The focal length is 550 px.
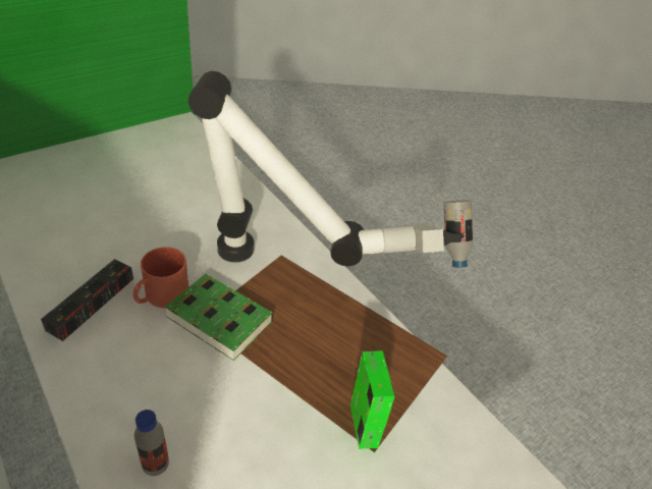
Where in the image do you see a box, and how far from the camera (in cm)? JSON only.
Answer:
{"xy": [371, 399], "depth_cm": 85.9}

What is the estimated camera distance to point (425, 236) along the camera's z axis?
3.610 ft

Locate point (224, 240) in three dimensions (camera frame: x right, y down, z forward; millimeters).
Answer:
(-233, -8, 1261)

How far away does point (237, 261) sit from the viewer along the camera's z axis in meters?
1.255

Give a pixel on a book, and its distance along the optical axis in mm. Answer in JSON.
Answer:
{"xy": [219, 316], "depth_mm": 1100}

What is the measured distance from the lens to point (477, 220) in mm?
2496

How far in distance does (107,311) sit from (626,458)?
60.57 inches

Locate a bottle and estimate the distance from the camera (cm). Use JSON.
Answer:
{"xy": [458, 226], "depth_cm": 114.7}

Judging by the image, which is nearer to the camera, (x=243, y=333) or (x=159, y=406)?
(x=159, y=406)

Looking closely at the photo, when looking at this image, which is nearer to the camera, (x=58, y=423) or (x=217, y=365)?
(x=58, y=423)

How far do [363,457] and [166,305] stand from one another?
49.7 centimetres

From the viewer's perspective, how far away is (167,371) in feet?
3.368

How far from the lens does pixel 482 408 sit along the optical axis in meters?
1.043

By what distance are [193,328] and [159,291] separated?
105 millimetres

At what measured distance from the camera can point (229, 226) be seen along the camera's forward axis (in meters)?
1.196

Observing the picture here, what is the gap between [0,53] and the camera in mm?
1322

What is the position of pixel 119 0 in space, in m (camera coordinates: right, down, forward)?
(-0.540, -0.639, 1.421)

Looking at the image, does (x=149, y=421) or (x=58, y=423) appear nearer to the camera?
(x=149, y=421)

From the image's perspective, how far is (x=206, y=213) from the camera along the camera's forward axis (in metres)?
1.382

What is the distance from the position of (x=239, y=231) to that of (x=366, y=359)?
0.447 meters
